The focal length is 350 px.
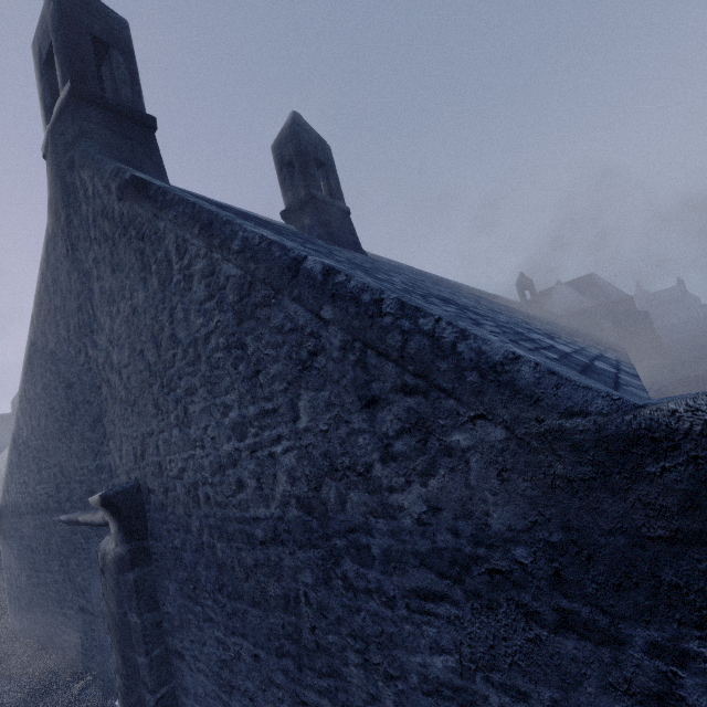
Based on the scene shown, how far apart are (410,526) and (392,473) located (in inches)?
11.4

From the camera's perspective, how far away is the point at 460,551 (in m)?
1.74

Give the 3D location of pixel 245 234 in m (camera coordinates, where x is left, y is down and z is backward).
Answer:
(0.87, -0.96, -2.87)

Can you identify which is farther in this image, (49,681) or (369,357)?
(49,681)

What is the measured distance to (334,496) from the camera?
2.28 m

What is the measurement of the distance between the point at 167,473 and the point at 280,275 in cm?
285

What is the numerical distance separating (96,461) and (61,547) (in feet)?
8.35

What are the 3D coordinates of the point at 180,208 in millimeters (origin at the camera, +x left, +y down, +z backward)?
(1721, -1446, -3520)

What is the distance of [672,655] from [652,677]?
129 mm

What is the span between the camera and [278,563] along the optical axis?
2725 millimetres

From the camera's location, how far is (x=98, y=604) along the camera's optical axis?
575cm

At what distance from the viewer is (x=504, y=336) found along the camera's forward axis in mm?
4352

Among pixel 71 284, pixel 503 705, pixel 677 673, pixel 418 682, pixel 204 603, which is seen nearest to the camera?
pixel 677 673

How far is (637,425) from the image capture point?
128cm

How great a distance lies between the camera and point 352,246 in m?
11.0

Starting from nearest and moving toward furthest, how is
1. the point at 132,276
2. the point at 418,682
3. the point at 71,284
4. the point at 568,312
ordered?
the point at 418,682
the point at 132,276
the point at 71,284
the point at 568,312

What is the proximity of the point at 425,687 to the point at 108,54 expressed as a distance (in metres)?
10.3

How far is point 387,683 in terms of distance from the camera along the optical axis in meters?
2.10

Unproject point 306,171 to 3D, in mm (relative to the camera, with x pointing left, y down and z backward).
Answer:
(1382, -5349, -10406)

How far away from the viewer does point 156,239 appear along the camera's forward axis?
3.79 metres

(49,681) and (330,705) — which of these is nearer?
(330,705)

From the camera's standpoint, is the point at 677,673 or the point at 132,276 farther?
the point at 132,276

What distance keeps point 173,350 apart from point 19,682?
713cm
